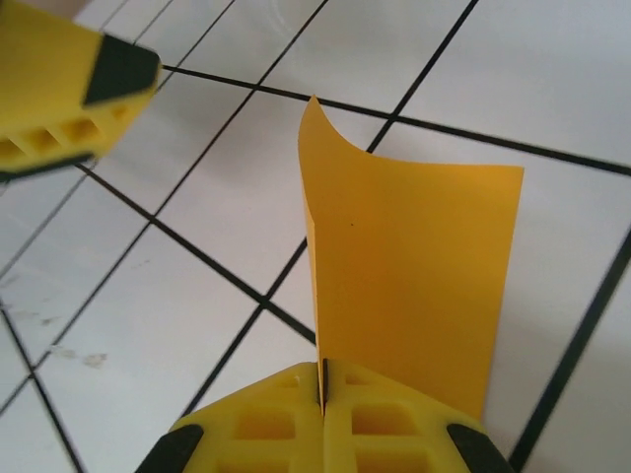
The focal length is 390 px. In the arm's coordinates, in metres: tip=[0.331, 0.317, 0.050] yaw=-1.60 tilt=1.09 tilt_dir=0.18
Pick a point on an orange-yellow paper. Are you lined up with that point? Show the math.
Orange-yellow paper: at (410, 238)
Spot straight below the gripper: (370, 411)
Gap right in the image ≈ 0.022 m
Gap up in the image ≈ 0.056 m
Image right, in the arm's axes = (cos(yaw), sin(yaw)) = (cos(-1.60), sin(-1.60)) = (-0.029, -1.000)
Image up, in the arm's axes = (-sin(yaw), cos(yaw)) = (1.000, -0.029)
Move = gap right × image right + gap up × image up = 0.022 × (-0.029, -1.000) + 0.056 × (1.000, -0.029) = (0.055, -0.024) m
Target = tip + move = (0.331, 0.317) + (0.055, -0.024) = (0.386, 0.293) m
Distance to move = √(0.055² + (-0.024)²) = 0.060 m
Lined up (within 0.02 m)? 0.060 ≥ 0.02, so no
